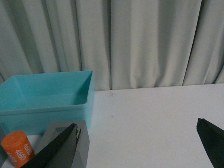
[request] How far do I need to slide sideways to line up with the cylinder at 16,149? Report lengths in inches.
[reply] 9.1 inches left
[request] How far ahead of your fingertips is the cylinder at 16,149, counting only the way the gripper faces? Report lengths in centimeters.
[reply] 13.6 centimeters
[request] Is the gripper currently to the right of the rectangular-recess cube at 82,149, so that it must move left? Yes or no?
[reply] yes
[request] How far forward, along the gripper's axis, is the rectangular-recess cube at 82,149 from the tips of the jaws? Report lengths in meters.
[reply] 0.146 meters
